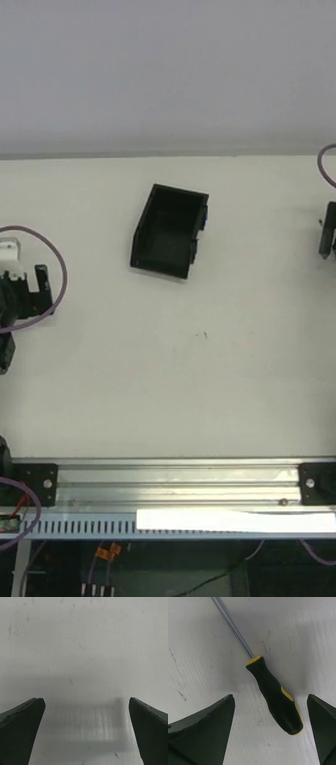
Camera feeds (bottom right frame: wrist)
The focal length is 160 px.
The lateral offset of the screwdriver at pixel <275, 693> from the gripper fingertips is 0.4 centimetres to the right.
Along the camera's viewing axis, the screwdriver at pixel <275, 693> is 14.2 centimetres out.
